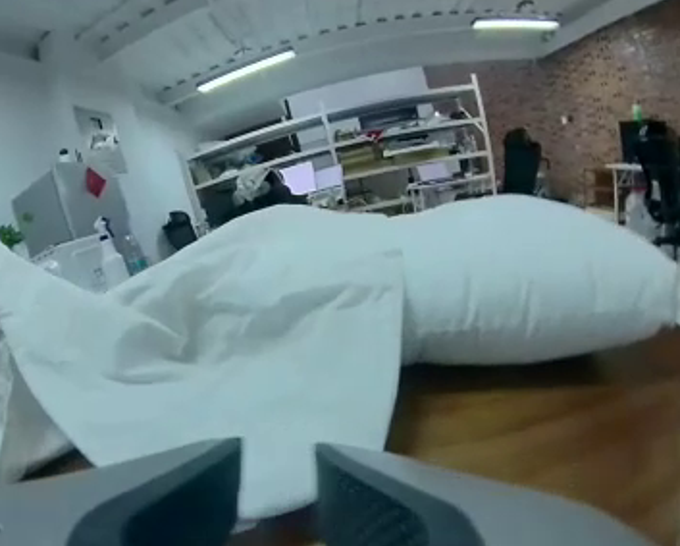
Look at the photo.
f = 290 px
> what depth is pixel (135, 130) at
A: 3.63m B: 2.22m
B
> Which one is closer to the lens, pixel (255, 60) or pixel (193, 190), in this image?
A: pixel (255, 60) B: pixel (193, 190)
A
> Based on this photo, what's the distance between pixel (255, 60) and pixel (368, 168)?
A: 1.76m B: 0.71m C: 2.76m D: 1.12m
A
